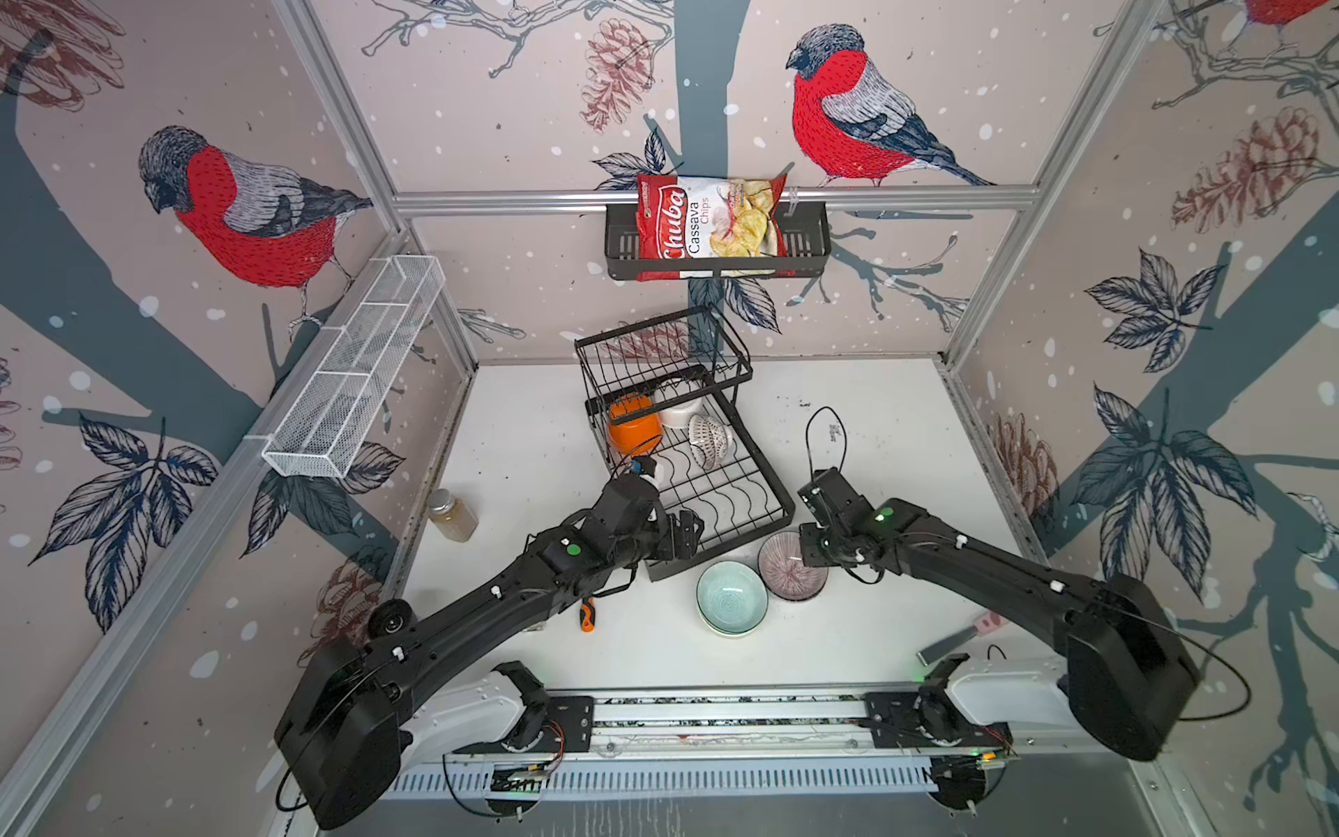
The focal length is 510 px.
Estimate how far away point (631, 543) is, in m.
0.657
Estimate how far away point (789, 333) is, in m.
1.230
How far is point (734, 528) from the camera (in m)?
0.927
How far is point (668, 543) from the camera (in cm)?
70.6
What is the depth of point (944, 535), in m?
0.555
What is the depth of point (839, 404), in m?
1.150
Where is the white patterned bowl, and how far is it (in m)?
(705, 439), 1.046 m
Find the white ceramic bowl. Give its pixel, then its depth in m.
(682, 414), 1.047 m
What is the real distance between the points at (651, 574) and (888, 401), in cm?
66.0
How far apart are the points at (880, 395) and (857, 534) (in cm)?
61.5
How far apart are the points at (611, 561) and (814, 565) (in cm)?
32.9
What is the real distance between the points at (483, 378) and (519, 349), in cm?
11.0
